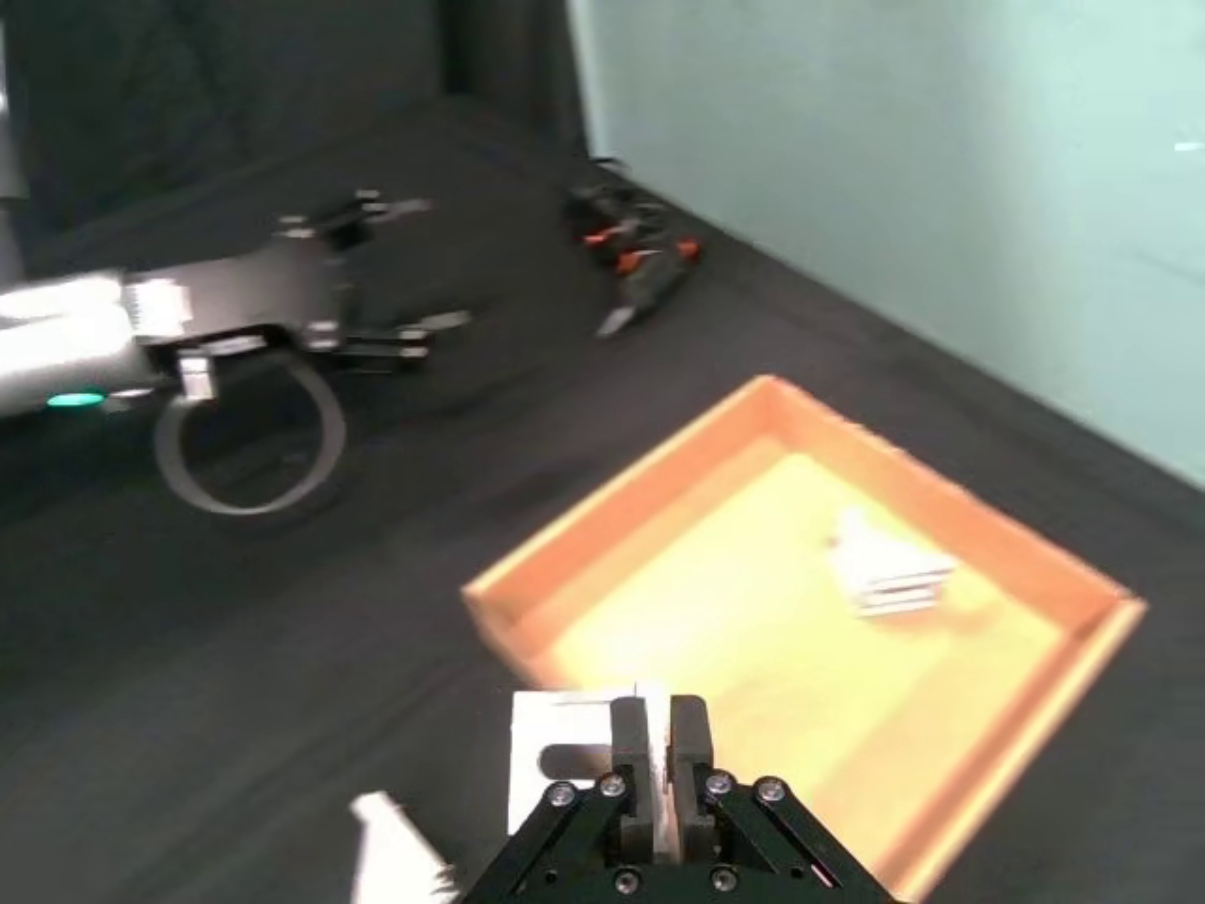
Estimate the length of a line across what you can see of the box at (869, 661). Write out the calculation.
True size ≈ 20.5 cm
Edge pixels: (595, 492), (1028, 759)
Apparent size = √((1028 - 595)² + (759 - 492)²) = 509 px
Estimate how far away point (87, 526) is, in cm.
41.6
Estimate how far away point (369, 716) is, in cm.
33.2
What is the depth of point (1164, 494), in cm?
38.7
